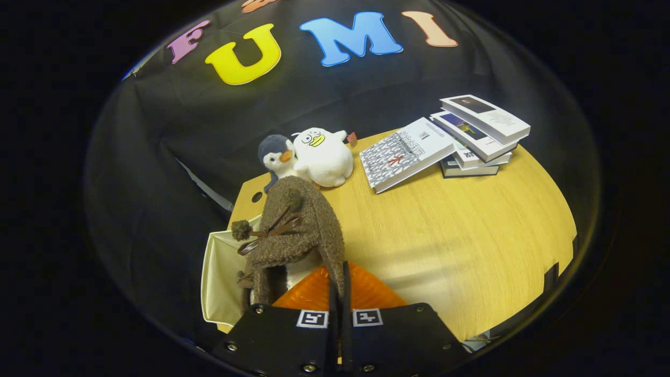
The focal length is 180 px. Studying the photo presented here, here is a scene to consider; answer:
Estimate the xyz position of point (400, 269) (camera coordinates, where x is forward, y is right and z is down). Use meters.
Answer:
(0.310, 0.133, 0.189)

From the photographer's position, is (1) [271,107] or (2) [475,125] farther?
(1) [271,107]

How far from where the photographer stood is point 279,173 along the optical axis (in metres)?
0.465

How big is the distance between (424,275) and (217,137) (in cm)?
96.5

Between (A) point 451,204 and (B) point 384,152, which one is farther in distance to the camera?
(B) point 384,152

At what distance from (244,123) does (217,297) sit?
743 millimetres

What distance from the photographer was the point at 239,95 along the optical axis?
56.1cm

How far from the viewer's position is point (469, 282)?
0.718 feet

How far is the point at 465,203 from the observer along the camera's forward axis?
328 millimetres

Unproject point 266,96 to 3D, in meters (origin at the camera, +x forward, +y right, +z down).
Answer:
(0.593, -0.284, -0.435)

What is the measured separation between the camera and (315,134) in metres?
0.475

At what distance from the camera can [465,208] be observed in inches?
12.58

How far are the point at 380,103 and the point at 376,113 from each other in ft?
0.178

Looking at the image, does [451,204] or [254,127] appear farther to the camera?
[254,127]

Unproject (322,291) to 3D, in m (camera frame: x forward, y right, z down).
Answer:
(0.095, -0.009, 0.076)

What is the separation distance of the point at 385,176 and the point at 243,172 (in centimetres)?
74.5

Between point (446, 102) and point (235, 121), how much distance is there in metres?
0.827

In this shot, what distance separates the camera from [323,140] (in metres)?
0.470

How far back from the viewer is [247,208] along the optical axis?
2.180 feet

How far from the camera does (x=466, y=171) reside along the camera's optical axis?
347mm

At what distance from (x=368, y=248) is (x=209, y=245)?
36.9cm

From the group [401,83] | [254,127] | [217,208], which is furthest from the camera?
[217,208]

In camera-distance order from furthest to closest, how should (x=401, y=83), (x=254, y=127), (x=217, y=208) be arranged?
(x=217, y=208) → (x=254, y=127) → (x=401, y=83)
